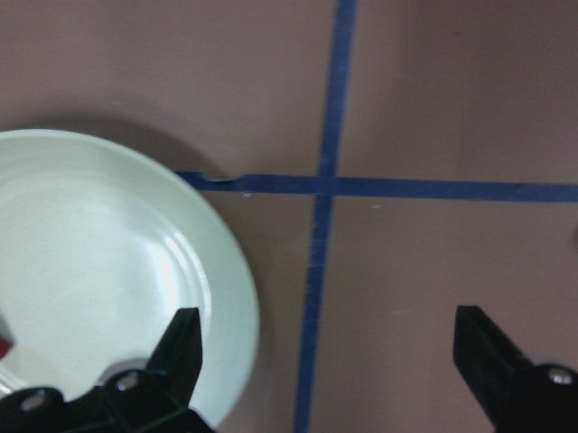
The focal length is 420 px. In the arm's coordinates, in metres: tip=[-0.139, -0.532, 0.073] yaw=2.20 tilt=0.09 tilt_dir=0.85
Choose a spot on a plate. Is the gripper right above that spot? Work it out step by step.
Plate: pixel (111, 245)
Going straight down, the gripper lands at: (317, 250)
Gap right in the picture ≈ -0.108 m
Gap up in the picture ≈ 0.007 m
Picture right, in the arm's axes = (cos(yaw), sin(yaw)) = (cos(2.20), sin(2.20)) = (-0.589, 0.808)
Picture up, in the arm's axes = (-sin(yaw), cos(yaw)) = (-0.808, -0.589)
Move = gap right * picture right + gap up * picture up = -0.108 * (-0.589, 0.808) + 0.007 * (-0.808, -0.589) = (0.058, -0.091) m
Goal = tip + move = (-0.139, -0.532) + (0.058, -0.091) = (-0.081, -0.623) m
Distance to move = sqrt(0.058^2 + (-0.091)^2) = 0.108 m
Lined up (within 0.02 m)? 0.108 >= 0.02, so no
